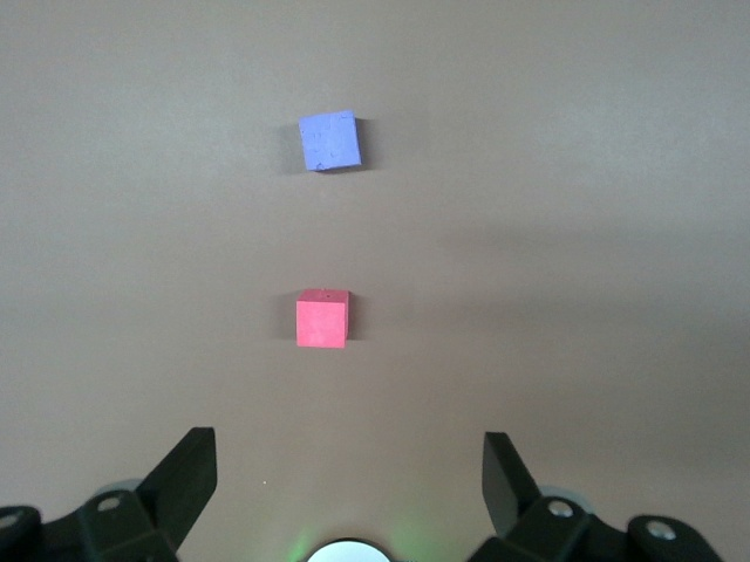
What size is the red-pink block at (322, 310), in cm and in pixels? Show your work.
Physical span ≈ 7.4 cm
Edge pixels: (322, 289), (322, 347)
Span in pixels = 347 − 289 = 58 px
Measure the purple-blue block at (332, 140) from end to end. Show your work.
Physical span ≈ 6.1 cm
Edge pixels: (303, 145), (356, 137)
Span in pixels = √((356 − 303)² + (145 − 137)²) = 54 px
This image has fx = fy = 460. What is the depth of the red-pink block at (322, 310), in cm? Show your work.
Distance from the camera = focal length × physical span ÷ span in pixels = 460 × 7.4 ÷ 58 = 58.7 cm
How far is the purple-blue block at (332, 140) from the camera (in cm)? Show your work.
Distance from the camera = focal length × physical span ÷ span in pixels = 460 × 6.1 ÷ 54 = 52.0 cm
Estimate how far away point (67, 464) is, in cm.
67.4
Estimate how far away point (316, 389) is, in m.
0.644
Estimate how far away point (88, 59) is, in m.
0.546
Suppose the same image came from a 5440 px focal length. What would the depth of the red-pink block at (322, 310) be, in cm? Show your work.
Distance from the camera = focal length × physical span ÷ span in pixels = 5440 × 7.4 ÷ 58 = 694.1 cm
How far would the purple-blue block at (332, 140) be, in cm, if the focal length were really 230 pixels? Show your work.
Distance from the camera = focal length × physical span ÷ span in pixels = 230 × 6.1 ÷ 54 = 26.0 cm
